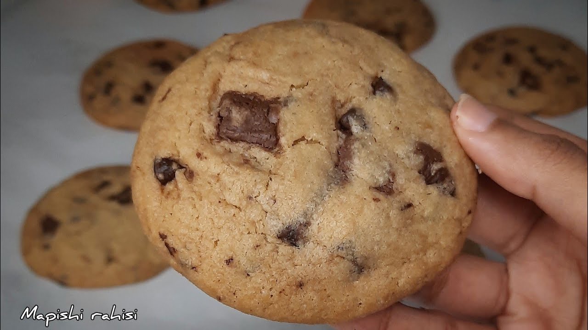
Straight-line distance, the cookie with many chocolate chips at pixel x=302, y=173 to the chocolate chunk at pixel x=249, y=119: 2 cm.
The chocolate chunk at pixel x=249, y=119 sits 22 cm from the camera.
Relative to the camera, the cookie with many chocolate chips at pixel x=302, y=173 sits at a depth of 22 cm.
To fit around the cookie with many chocolate chips at pixel x=302, y=173, the fingers should spread 9 cm.
